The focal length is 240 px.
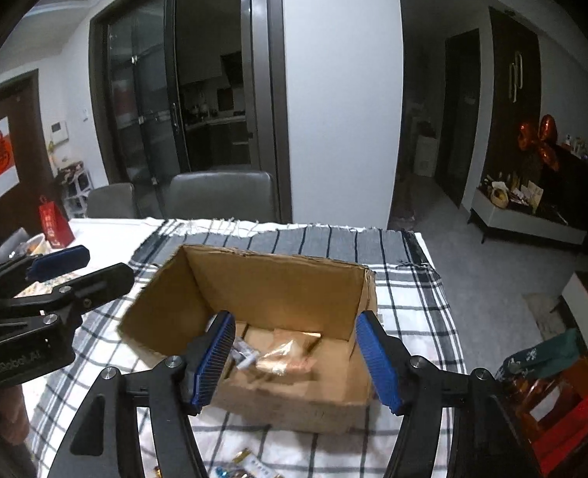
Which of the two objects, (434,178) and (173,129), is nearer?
(173,129)

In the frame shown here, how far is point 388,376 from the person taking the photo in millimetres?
72

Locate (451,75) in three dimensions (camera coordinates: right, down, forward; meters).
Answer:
(1.935, -2.053, 1.953)

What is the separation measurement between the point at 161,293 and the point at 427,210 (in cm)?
249.8

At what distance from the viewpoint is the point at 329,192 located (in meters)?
1.35

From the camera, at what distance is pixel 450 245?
1.69 metres

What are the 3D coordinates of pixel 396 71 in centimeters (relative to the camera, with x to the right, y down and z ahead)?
(50.0, -83.3, 89.2)

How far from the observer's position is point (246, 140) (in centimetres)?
311.2

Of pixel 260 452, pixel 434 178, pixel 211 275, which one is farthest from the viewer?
pixel 434 178

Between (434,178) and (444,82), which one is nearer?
(444,82)

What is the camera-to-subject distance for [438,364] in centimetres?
26.7

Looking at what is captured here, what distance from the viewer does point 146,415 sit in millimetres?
214

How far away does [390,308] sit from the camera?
36.9cm

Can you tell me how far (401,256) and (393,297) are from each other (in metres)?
0.13

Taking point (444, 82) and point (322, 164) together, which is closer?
point (322, 164)

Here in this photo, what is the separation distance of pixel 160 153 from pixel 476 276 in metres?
2.49

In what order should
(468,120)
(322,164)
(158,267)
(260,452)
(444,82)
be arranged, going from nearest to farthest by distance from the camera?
(260,452) → (158,267) → (322,164) → (468,120) → (444,82)

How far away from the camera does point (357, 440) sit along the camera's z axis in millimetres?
199

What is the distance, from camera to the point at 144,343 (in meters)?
0.21

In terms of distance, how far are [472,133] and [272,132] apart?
6.878ft

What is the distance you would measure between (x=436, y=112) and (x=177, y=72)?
3069mm

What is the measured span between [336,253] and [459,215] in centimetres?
231.0

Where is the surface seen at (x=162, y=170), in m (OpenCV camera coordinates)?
(-0.992, -0.526, 1.561)
